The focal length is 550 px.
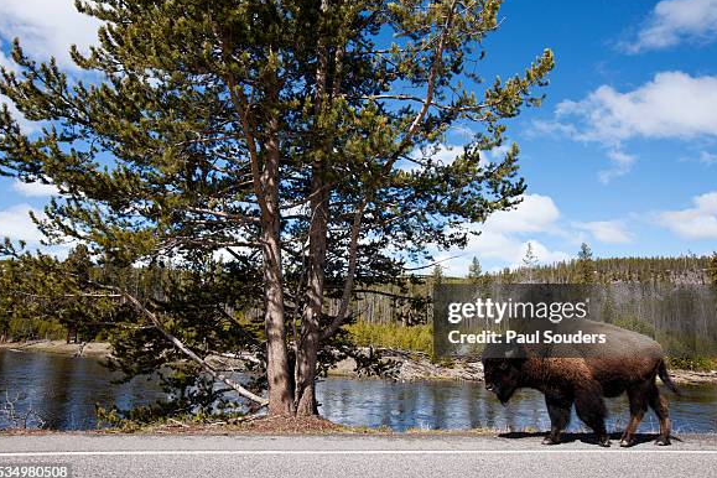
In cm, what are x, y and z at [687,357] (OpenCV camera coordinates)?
(3717, 1335, 6122)

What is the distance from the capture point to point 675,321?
218ft

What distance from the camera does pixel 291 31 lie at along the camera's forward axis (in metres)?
9.55

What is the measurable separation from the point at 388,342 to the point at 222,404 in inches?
2291

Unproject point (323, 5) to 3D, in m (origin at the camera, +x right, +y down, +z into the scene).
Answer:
(-0.66, -4.43, 10.36)

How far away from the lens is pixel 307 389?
11.0 metres

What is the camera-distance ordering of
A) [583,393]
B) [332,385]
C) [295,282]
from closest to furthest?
1. [583,393]
2. [295,282]
3. [332,385]

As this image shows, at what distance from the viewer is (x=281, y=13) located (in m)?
9.66

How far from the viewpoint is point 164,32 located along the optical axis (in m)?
8.71

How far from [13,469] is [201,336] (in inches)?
275

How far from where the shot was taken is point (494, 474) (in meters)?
5.48

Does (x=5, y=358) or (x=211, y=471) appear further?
(x=5, y=358)

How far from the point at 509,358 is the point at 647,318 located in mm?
63346

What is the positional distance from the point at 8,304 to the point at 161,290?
3.13m

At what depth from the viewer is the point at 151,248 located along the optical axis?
9.17m

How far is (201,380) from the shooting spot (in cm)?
1231

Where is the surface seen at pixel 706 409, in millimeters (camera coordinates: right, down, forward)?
(19173, 9383, 29898)

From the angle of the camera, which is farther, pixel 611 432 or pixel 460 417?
pixel 460 417

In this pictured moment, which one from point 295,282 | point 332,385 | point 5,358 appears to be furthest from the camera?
point 5,358

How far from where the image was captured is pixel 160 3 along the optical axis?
377 inches

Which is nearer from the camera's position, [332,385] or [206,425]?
[206,425]

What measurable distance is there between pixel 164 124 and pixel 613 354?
780 centimetres

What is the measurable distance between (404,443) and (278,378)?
14.4 ft
